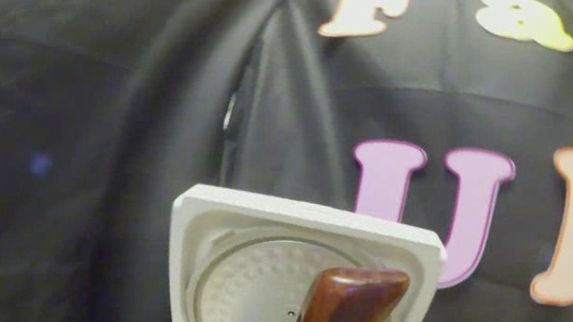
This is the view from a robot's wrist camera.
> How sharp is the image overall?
Slightly soft and blurry
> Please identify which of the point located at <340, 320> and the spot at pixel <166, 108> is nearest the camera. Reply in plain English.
When the point located at <340, 320> and the spot at pixel <166, 108> are compared by distance to the camera, the closer is the point located at <340, 320>.
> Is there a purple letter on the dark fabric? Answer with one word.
Yes
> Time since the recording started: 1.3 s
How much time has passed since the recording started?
1.3 s
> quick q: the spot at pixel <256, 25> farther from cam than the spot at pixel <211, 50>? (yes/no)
Yes.
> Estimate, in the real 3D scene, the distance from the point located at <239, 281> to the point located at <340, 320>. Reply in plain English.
The straight-line distance between the point located at <239, 281> and the point located at <340, 320> is 15.4 cm.
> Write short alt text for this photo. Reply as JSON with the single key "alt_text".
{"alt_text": "A white square object with a glossy reddish-brown piece in front of it, over dark fabric printed with colorful letters"}
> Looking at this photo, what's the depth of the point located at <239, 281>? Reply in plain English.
Measured from the camera, the point located at <239, 281> is 21.0 cm away.
